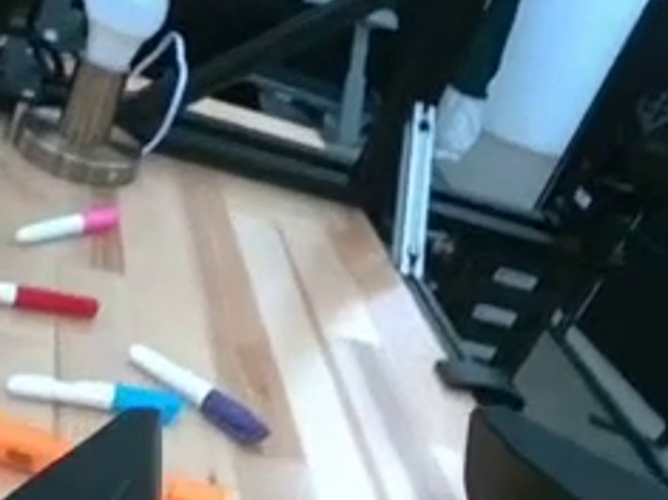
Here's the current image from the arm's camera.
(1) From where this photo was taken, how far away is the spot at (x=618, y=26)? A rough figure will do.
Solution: 357 cm
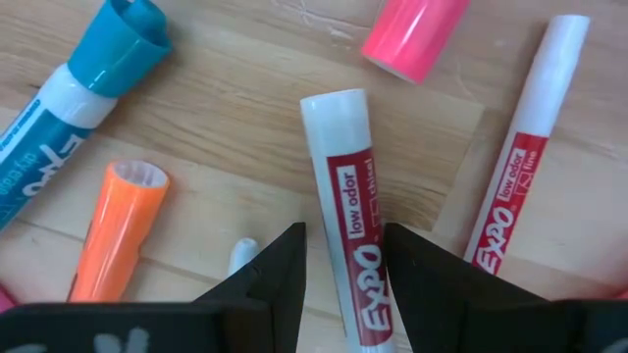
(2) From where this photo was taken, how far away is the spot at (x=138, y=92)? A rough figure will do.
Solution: 10 cm
